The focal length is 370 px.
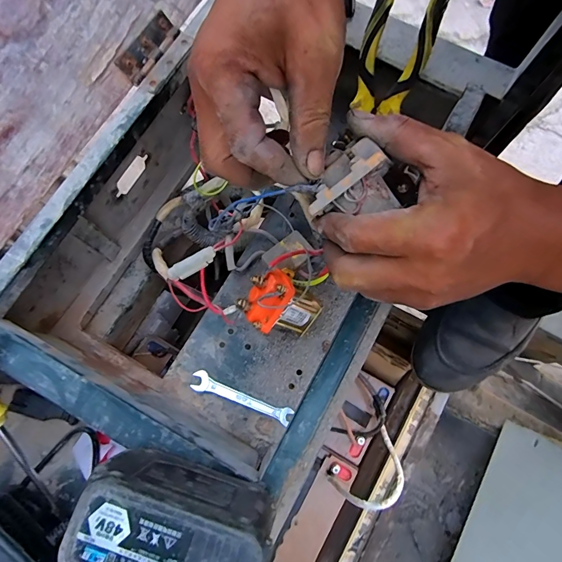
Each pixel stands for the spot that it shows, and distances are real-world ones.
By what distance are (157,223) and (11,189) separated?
14.9cm

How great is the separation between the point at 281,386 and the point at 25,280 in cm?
26.8

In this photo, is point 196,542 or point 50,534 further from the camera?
point 50,534

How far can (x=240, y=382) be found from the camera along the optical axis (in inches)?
16.21

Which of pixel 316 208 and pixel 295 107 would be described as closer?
pixel 295 107

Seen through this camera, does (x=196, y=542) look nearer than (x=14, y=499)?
Yes

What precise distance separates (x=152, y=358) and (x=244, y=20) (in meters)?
0.48

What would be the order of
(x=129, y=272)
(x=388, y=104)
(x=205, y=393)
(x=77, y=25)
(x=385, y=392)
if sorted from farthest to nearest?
(x=385, y=392) > (x=129, y=272) > (x=205, y=393) > (x=388, y=104) > (x=77, y=25)

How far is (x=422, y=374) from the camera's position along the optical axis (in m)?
0.43

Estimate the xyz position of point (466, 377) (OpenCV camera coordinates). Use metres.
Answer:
(0.213, 0.111, 0.420)

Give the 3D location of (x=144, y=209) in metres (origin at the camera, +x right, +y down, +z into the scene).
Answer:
(-0.172, -0.090, 0.459)

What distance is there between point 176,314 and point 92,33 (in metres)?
0.47

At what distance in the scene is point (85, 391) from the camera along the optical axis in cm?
28.3

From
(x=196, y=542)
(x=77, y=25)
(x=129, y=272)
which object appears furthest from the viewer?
(x=129, y=272)

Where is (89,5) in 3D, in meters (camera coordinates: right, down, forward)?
(-0.165, -0.236, 0.314)

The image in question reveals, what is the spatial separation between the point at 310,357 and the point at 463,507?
0.52m

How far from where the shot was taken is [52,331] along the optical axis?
0.41 metres

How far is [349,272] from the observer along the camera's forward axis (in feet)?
0.70

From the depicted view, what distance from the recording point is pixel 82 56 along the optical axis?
31.8 cm

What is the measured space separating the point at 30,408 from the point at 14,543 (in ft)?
0.43

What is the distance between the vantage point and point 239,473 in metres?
0.27

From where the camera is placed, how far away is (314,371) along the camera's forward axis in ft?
1.35

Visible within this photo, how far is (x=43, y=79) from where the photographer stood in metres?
0.30
